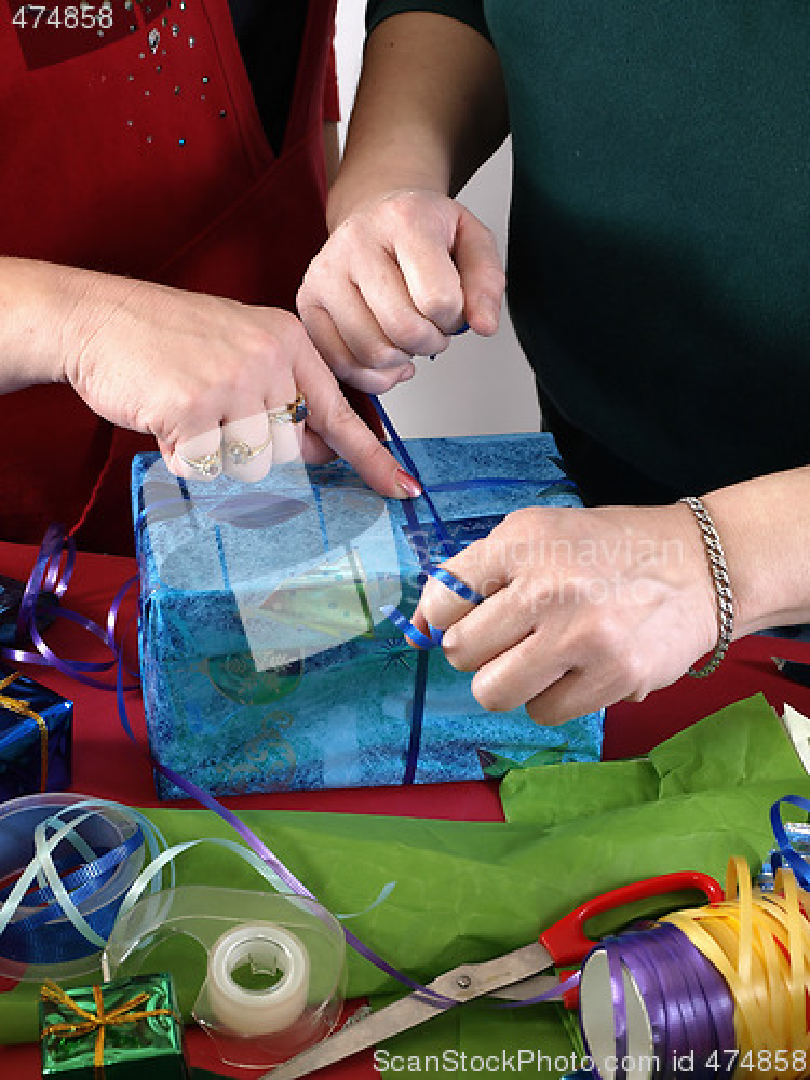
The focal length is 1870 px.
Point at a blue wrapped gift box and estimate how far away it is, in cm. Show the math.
Position in the image: (320, 625)
Opposite edges: (143, 655), (575, 504)
Span in pixels = sqrt((575 - 143)**2 + (655 - 504)**2) = 458 px
True span ~ 20.5 cm
Depth = focal length * true span / span in pixels = 1870 * 20.5 / 458 = 83.7 cm
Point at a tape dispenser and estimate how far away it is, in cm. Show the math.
Position in the image: (240, 966)
Opposite edges: (117, 921), (342, 1005)
Span in pixels = sqrt((342 - 117)**2 + (1005 - 921)**2) = 240 px
True span ~ 9.5 cm
Depth = focal length * true span / span in pixels = 1870 * 9.5 / 240 = 74.0 cm
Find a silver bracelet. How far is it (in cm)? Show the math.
Position in the image: (720, 586)
Opposite edges: (698, 500), (716, 670)
Span in pixels = sqrt((716 - 698)**2 + (670 - 500)**2) = 171 px
True span ~ 7.3 cm
Depth = focal length * true span / span in pixels = 1870 * 7.3 / 171 = 79.8 cm
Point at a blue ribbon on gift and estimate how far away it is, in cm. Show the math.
Position in the image: (435, 573)
Opposite edges: (379, 400), (413, 780)
Span in pixels = sqrt((413 - 379)**2 + (780 - 400)**2) = 382 px
True span ~ 16.8 cm
Depth = focal length * true span / span in pixels = 1870 * 16.8 / 382 = 82.2 cm
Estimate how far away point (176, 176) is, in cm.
106.5
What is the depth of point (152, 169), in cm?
105.4
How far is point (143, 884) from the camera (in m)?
0.760
